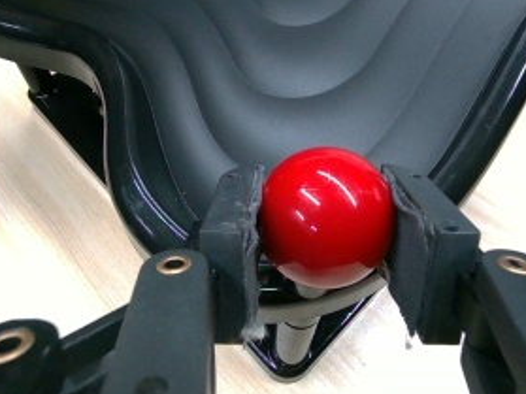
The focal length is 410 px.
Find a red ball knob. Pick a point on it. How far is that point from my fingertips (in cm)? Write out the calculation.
Where the fingertips would meet: at (316, 198), depth ≈ 11.2 cm
Red ball knob: at (327, 212), depth ≈ 8.4 cm
Forward = object depth − fingertip depth = 8.4 − 11.2 = -2.8 cm
Right of the fingertips ≈ 0.0 cm
Down from the fingertips ≈ 0.1 cm
Distance = √(forward² + right² + down²) = √((-2.8)² + 0.0² + 0.1²) = 2.8 cm
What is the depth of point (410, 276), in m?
0.081
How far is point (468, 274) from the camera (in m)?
0.073
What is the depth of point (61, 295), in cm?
21.8
